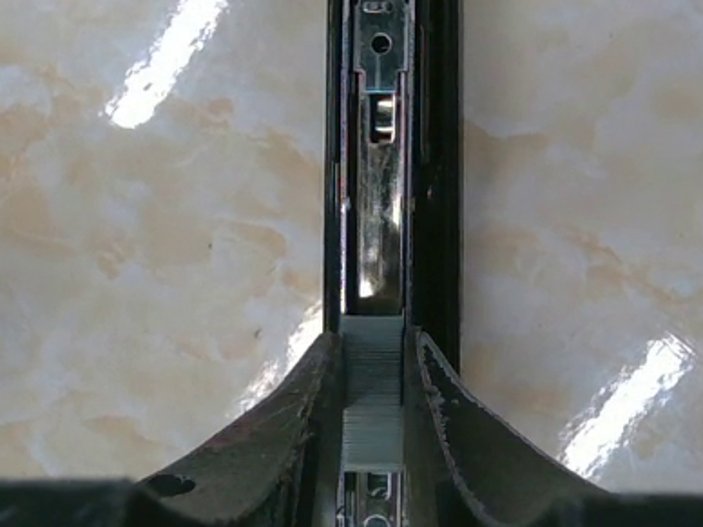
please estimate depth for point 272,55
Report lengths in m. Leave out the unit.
0.182
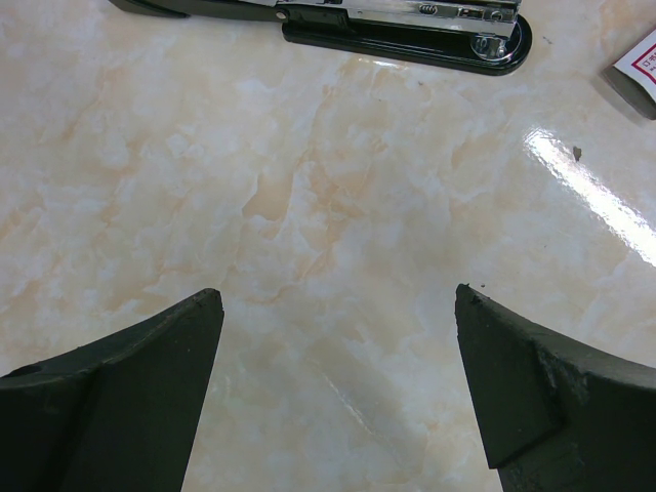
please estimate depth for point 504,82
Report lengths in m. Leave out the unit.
0.238
